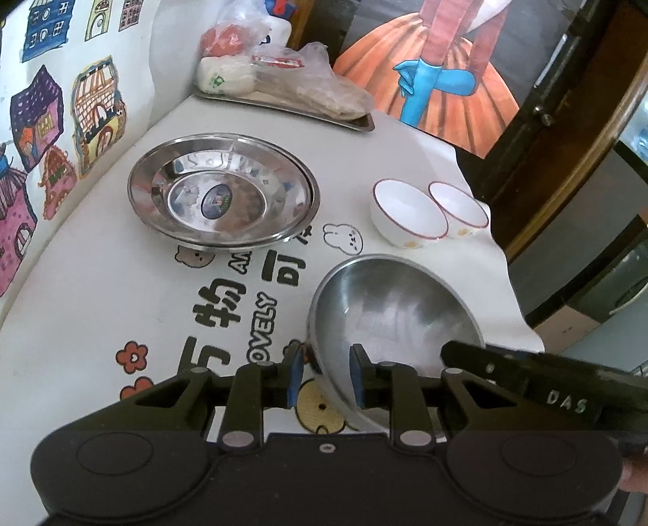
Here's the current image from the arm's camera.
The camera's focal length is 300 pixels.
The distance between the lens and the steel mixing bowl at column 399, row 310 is twenty-one centimetres.
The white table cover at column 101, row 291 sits seventeen centimetres from the camera.
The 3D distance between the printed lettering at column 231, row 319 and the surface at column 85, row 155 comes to twenty centimetres.
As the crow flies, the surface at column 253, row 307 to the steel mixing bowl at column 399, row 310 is ten centimetres.
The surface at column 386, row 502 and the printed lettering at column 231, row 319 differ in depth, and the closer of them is the surface at column 386, row 502.
